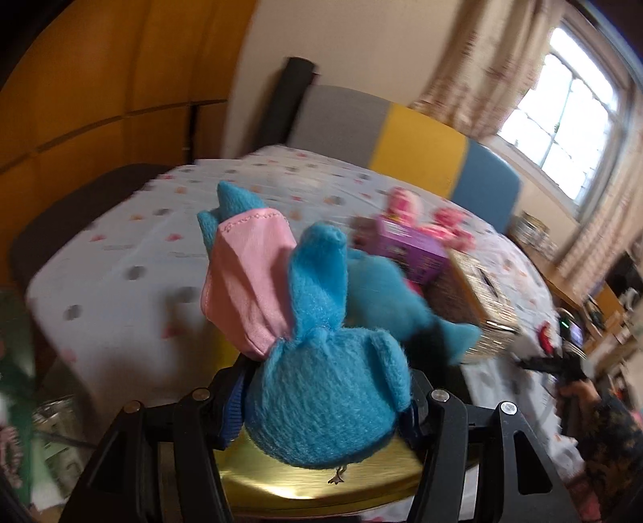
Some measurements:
Q1. For this image, determine the depth of pixel column 275, row 78. Give it in cm. A rough figure will do. Format: JSON
A1. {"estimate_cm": 100}

Q2. Looking at this photo, what's the depth of the blue plush toy at column 326, row 402 (cm)? A rough figure will do. Format: JSON
A2. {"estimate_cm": 7}

Q3. Can you measure the purple box at column 406, row 250 to the blue plush toy at column 326, row 402 (cm)? A rough figure will do. Format: JSON
A3. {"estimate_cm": 31}

Q4. Between pixel column 356, row 268 and the purple box at column 406, row 250, which is at greater depth? Format: JSON
A4. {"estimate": "purple box at column 406, row 250"}

